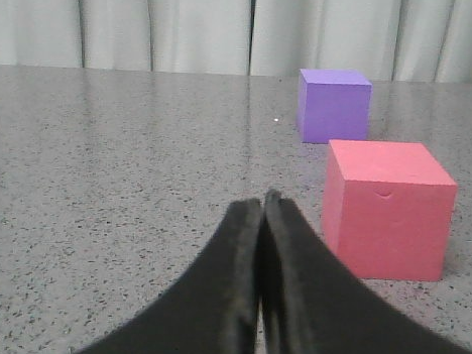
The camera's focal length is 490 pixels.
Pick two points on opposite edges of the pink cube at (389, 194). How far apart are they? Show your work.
Real size ~ 8.1 cm
Opposite edges: (384, 278), (393, 142)
Size in the image = sqrt((393 - 384)**2 + (278 - 142)**2) = 136 px
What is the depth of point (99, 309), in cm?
24.8
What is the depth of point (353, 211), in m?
0.266
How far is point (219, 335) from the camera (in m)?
0.065
